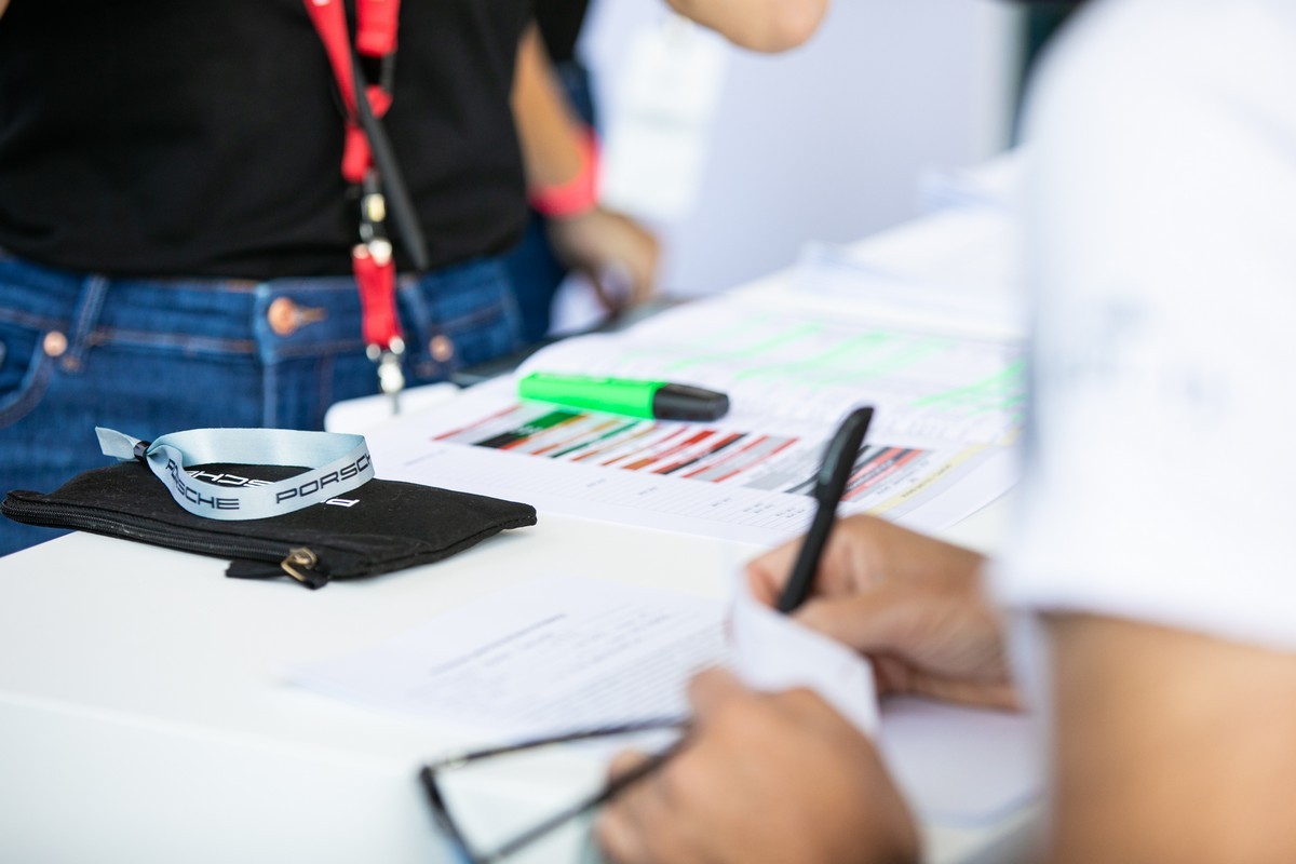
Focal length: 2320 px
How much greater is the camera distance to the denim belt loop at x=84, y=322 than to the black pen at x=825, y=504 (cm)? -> 40.9 centimeters
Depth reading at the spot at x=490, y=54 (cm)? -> 143.4 centimeters
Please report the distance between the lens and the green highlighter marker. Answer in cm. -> 118.3 centimeters
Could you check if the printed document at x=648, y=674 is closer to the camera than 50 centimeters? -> no
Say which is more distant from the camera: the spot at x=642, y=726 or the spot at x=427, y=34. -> the spot at x=427, y=34
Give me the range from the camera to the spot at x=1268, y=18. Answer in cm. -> 69.2 centimeters
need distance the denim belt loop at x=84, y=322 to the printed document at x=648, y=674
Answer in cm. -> 55.9 centimeters
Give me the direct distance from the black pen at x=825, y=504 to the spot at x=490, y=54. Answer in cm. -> 61.4 centimeters
